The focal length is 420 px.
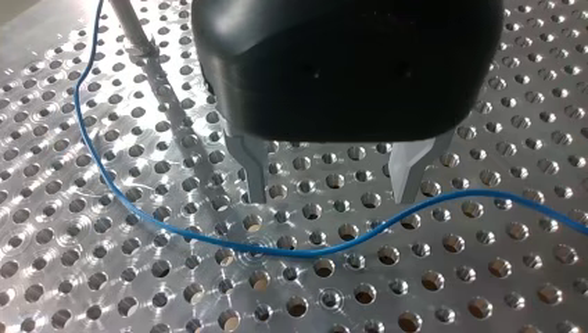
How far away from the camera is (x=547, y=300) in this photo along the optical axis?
16.8 cm

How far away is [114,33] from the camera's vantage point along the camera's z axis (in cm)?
28.6

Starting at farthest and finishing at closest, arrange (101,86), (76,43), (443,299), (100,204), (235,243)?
(76,43) → (101,86) → (100,204) → (235,243) → (443,299)

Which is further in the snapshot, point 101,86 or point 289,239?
point 101,86

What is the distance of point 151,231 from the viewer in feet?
0.660

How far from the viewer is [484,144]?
0.210 m

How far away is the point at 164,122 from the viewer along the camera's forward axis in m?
0.240

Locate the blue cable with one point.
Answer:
(305, 253)

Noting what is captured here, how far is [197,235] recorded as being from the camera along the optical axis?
19.6cm

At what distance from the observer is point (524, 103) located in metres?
0.221

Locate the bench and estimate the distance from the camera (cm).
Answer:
(479, 292), 17.1 cm

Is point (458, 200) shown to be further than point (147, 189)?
No

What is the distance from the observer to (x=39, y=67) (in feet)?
0.900

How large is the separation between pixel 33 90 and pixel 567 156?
0.992 ft

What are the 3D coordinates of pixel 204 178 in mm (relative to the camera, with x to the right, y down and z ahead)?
(-48, -1, 215)

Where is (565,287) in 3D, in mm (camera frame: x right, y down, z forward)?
(107, 43, 169)

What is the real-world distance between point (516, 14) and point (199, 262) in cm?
23.7

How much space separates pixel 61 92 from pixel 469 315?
0.255m

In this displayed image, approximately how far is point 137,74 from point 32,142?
7.1cm
